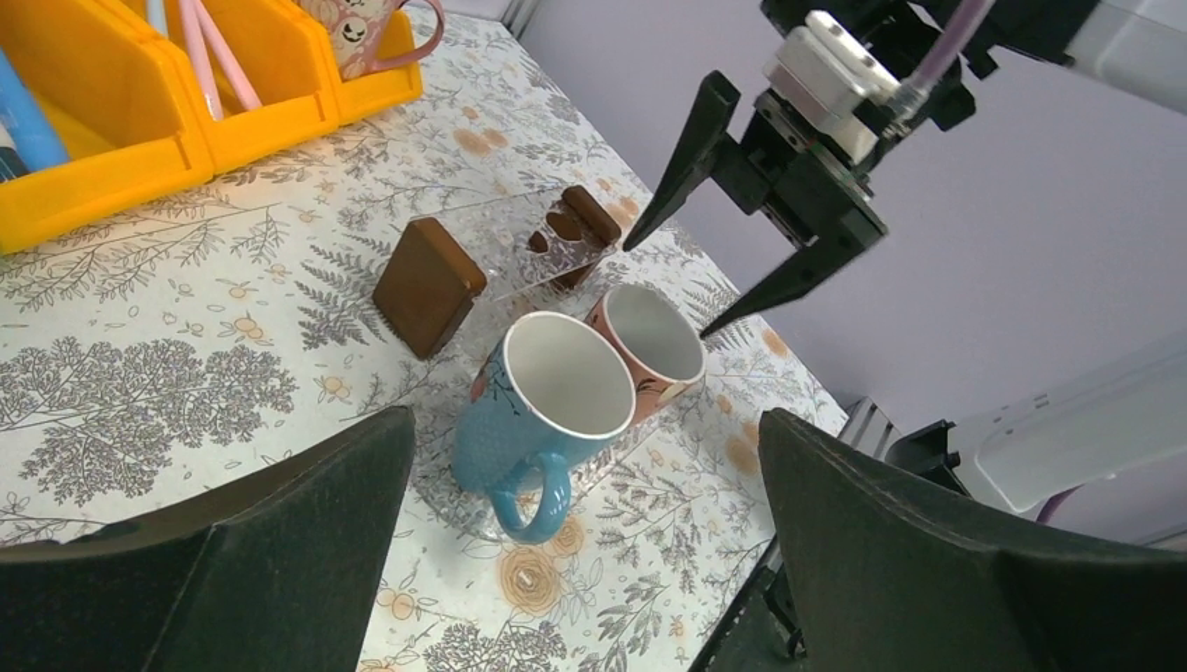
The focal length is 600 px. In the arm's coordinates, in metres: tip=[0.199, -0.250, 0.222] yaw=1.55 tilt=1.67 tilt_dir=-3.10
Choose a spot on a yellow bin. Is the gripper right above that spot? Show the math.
Yellow bin: pixel (101, 80)
Spot straight below the gripper: (339, 669)
Gap right in the picture ≈ -0.233 m
Gap up in the picture ≈ 0.257 m
Picture right, in the arm's axes = (cos(yaw), sin(yaw)) = (cos(1.55), sin(1.55)) = (0.021, 1.000)
Picture up, in the arm's axes = (-sin(yaw), cos(yaw)) = (-1.000, 0.021)
Move = gap right * picture right + gap up * picture up = -0.233 * (0.021, 1.000) + 0.257 * (-1.000, 0.021) = (-0.262, -0.228) m
Target = tip + move = (0.199, -0.250) + (-0.262, -0.228) = (-0.063, -0.478) m
Distance to move = sqrt((-0.262)^2 + (-0.228)^2) = 0.347 m
Lined up (within 0.02 m)? 0.347 >= 0.02, so no
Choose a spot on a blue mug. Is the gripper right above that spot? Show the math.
Blue mug: pixel (538, 430)
Spot straight below the gripper: (339, 669)
Gap right in the picture ≈ 0.041 m
Gap up in the picture ≈ 0.089 m
Picture right, in the arm's axes = (cos(yaw), sin(yaw)) = (cos(1.55), sin(1.55)) = (0.021, 1.000)
Picture up, in the arm's axes = (-sin(yaw), cos(yaw)) = (-1.000, 0.021)
Move = gap right * picture right + gap up * picture up = 0.041 * (0.021, 1.000) + 0.089 * (-1.000, 0.021) = (-0.088, 0.043) m
Target = tip + move = (0.199, -0.250) + (-0.088, 0.043) = (0.111, -0.207) m
Distance to move = sqrt((-0.088)^2 + 0.043^2) = 0.098 m
Lined up (within 0.02 m)? 0.098 >= 0.02, so no
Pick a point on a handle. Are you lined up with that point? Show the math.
Handle: pixel (529, 532)
Spot straight below the gripper: (339, 669)
Gap right in the picture ≈ 0.056 m
Gap up in the picture ≈ 0.051 m
Picture right, in the arm's axes = (cos(yaw), sin(yaw)) = (cos(1.55), sin(1.55)) = (0.021, 1.000)
Picture up, in the arm's axes = (-sin(yaw), cos(yaw)) = (-1.000, 0.021)
Move = gap right * picture right + gap up * picture up = 0.056 * (0.021, 1.000) + 0.051 * (-1.000, 0.021) = (-0.050, 0.057) m
Target = tip + move = (0.199, -0.250) + (-0.050, 0.057) = (0.149, -0.193) m
Distance to move = sqrt((-0.050)^2 + 0.057^2) = 0.076 m
Lined up (within 0.02 m)? 0.076 >= 0.02, so no
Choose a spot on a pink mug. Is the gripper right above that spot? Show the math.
Pink mug: pixel (360, 38)
Spot straight below the gripper: (339, 669)
Gap right in the picture ≈ -0.138 m (measured parallel to the ground, though from here the point appears right of the landing spot)
Gap up in the picture ≈ 0.409 m
Picture right, in the arm's axes = (cos(yaw), sin(yaw)) = (cos(1.55), sin(1.55)) = (0.021, 1.000)
Picture up, in the arm's axes = (-sin(yaw), cos(yaw)) = (-1.000, 0.021)
Move = gap right * picture right + gap up * picture up = -0.138 * (0.021, 1.000) + 0.409 * (-1.000, 0.021) = (-0.412, -0.129) m
Target = tip + move = (0.199, -0.250) + (-0.412, -0.129) = (-0.213, -0.379) m
Distance to move = sqrt((-0.412)^2 + (-0.129)^2) = 0.432 m
Lined up (within 0.02 m)? 0.432 >= 0.02, so no
